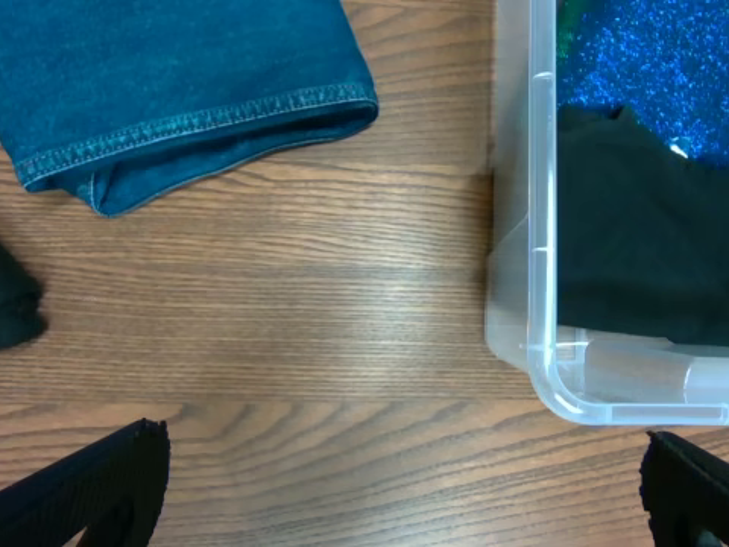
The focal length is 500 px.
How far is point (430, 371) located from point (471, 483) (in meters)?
0.08

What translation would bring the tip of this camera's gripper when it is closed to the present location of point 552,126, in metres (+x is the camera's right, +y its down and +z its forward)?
(0.078, -0.100, 0.122)

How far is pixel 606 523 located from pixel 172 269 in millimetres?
342

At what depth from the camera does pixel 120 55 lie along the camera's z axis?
0.953 feet

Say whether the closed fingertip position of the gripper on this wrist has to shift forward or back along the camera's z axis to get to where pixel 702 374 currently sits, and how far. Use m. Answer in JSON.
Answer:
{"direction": "forward", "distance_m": 0.141}

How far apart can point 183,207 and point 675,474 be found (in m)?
0.32

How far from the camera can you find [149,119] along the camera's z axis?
29.1 centimetres

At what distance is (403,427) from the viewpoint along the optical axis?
12.89 inches

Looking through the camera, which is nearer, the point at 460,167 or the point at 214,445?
the point at 214,445

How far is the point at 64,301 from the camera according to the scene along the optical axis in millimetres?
327

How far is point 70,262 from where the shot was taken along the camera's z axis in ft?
1.08

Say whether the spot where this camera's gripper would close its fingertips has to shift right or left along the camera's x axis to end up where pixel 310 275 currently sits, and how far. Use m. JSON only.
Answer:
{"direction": "left", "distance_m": 0.042}

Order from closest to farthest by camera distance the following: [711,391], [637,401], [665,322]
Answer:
[637,401]
[711,391]
[665,322]

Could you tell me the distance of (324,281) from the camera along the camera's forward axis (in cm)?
33.6

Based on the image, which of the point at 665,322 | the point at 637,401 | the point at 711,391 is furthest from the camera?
the point at 665,322

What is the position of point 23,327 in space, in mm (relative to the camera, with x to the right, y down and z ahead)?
(-202, 32, 307)

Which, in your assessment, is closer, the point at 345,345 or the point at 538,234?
the point at 538,234

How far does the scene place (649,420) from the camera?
0.20m

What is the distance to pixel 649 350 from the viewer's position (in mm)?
336

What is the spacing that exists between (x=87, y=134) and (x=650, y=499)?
0.31 meters

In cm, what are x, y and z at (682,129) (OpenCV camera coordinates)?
(21.6, -9.8, 31.7)

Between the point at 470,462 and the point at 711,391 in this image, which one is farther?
the point at 470,462

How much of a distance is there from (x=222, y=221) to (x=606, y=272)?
25.3 centimetres

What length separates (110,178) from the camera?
0.32m

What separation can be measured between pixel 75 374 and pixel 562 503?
331mm

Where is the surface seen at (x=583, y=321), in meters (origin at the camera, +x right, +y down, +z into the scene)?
(0.144, 0.031, 0.313)

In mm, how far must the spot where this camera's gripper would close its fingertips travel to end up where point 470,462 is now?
258
